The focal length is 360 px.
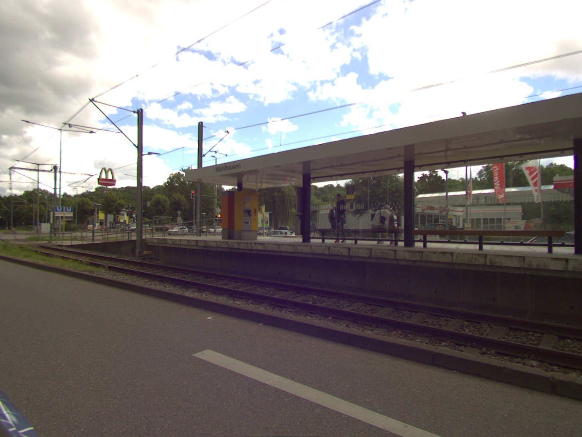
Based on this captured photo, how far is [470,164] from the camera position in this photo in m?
11.0

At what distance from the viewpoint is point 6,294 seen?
7850mm

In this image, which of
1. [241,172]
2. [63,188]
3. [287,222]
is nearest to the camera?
[241,172]

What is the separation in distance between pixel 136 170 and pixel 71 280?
9.57 meters

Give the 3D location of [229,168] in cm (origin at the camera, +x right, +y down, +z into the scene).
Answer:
(-213, -167, 1257)

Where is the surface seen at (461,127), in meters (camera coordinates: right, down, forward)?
(3.50, -1.81, 7.52)

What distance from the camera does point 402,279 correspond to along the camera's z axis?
8.58 meters

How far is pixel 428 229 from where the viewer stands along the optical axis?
9629 millimetres

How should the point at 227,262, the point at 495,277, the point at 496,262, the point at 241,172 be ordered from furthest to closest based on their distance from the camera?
the point at 227,262 > the point at 241,172 > the point at 495,277 > the point at 496,262

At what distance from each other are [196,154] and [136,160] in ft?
11.2

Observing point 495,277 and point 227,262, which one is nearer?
point 495,277

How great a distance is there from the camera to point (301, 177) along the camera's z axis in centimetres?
1335

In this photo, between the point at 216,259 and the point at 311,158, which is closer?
the point at 311,158

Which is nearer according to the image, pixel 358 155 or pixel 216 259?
pixel 358 155

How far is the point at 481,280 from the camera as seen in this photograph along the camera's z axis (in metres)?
7.48

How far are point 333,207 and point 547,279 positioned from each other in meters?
6.50

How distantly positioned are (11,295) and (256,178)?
8.19 m

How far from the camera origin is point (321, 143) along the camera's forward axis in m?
9.93

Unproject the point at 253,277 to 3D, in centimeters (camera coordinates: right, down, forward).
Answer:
(-123, 185, 1180)

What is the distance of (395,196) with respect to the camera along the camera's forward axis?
3100 centimetres

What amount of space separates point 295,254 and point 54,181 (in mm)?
39451

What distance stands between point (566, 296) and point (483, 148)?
370 cm

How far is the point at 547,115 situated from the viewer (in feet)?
21.5
